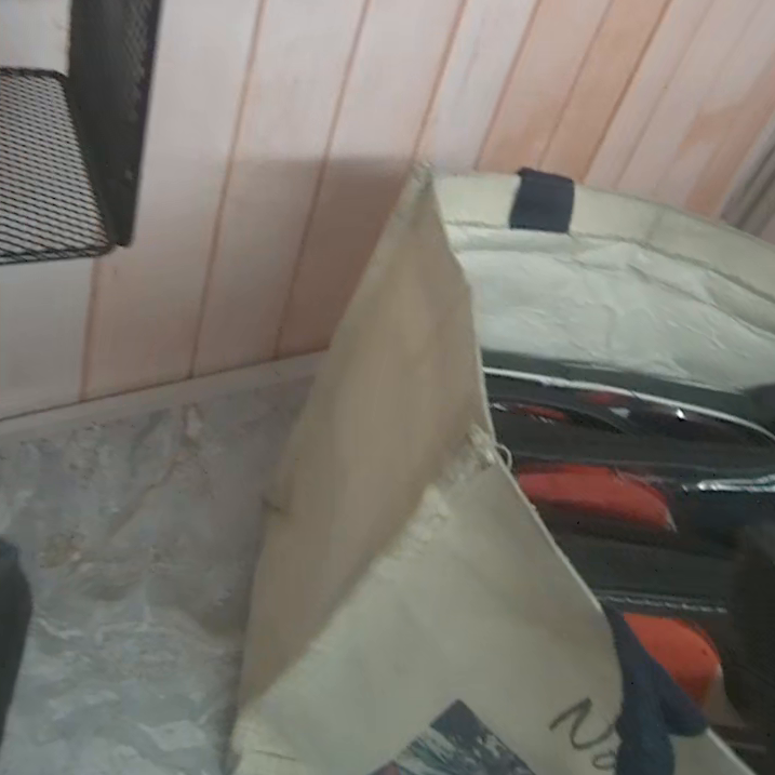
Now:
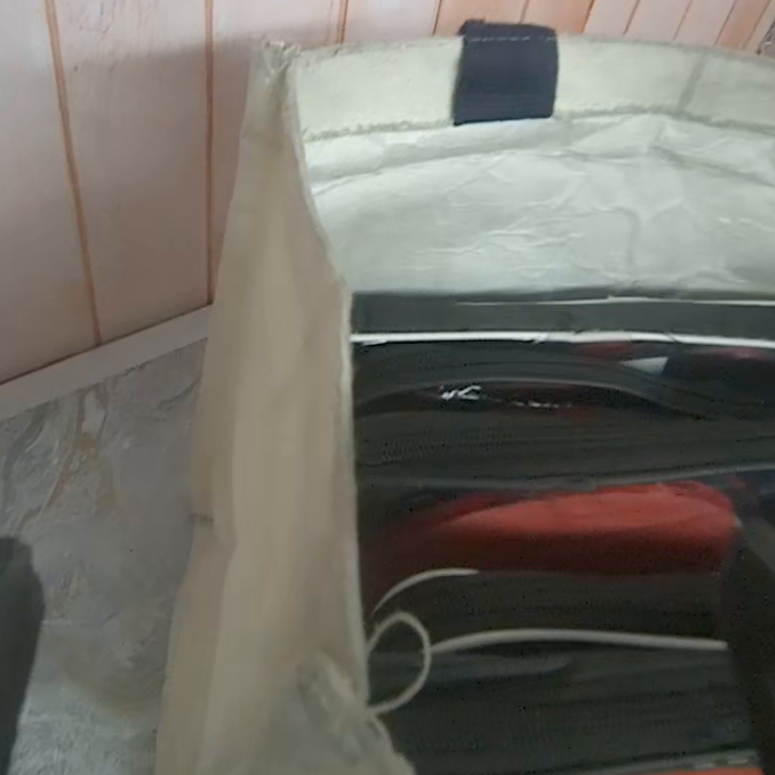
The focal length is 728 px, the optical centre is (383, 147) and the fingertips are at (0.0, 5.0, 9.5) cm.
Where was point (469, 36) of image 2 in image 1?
[524, 176]
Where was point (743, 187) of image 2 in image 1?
[685, 301]
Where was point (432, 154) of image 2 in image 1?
[492, 246]
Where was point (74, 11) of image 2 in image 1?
[251, 125]
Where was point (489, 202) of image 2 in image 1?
[520, 286]
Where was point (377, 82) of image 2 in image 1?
[473, 194]
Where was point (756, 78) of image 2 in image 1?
[695, 228]
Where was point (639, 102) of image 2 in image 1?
[621, 233]
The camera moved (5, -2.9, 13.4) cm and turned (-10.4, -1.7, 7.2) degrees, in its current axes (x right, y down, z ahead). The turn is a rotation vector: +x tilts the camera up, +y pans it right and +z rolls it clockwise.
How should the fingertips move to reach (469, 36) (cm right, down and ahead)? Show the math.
Same point in image 1: (524, 176)
Lens distortion: small
With the camera's turn undone = (524, 176) rotated by (10.4, 1.7, -7.2) degrees = (542, 24)
Disparity in x = 542 - 469 = 73 px
Pixels from centre = 542 - 383 = 159 px
Depth = (focal length × move right - pixels from centre × move ahead) / disparity = (728 × 5 - 159 × 13.4) / 73 = (3640 - 2130.6) / 73 = 1509.4 / 73 = 20.7 cm
Right of the camera ≈ 2.5 cm
Down from the camera ≈ -3.0 cm
From the fingertips = (right, down, depth) - fingertips = (2.5, -3.0, 20.7) - (0.0, 5.0, 9.5) = (2.5, -8.0, 11.2) cm
Would the fingertips close on that exact spot? no
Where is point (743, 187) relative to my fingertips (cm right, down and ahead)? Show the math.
Same point in image 1: (685, 301)
Lens distortion: small, but non-square pixels can throw off triangulation
Depth ≈ 25.9 cm
Right of the camera = (x - centre x) × depth / focal length = (743 - 383) × 25.9 / 728 = 12.8 cm
Down from the camera = (y - centre y) × depth / focal length = (187 - 147) × 25.9 / 728 = 1.4 cm
From the fingertips = (right, down, depth) - fingertips = (12.8, 1.4, 25.9) - (0.0, 5.0, 9.5) = (12.8, -3.6, 16.4) cm
Would the fingertips close on that exact spot? no
